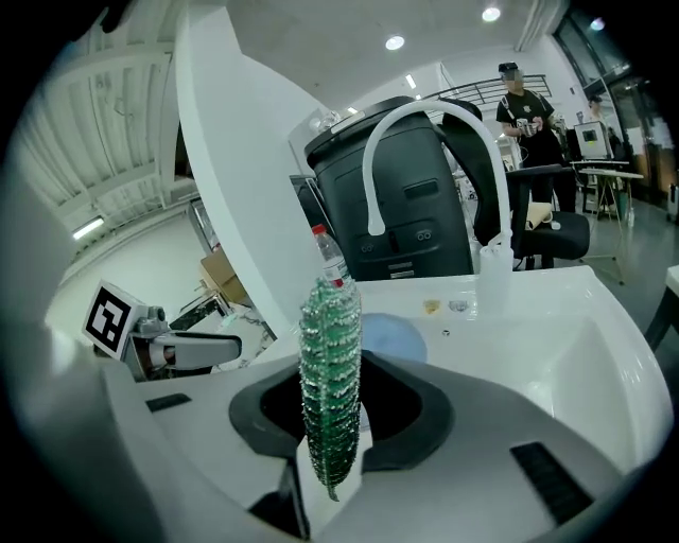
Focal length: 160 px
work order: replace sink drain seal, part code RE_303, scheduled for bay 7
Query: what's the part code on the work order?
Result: RE_303
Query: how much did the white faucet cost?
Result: i can't tell the faucet's price from a photo.
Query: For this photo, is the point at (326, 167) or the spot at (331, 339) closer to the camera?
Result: Comparing the point at (326, 167) with the spot at (331, 339), the nearer to the camera is the spot at (331, 339).
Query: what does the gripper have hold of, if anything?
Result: it seems to be holding a shiny green, ridged, leaf-shaped thing.
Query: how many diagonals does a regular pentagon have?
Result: five diagonals
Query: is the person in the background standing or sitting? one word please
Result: standing
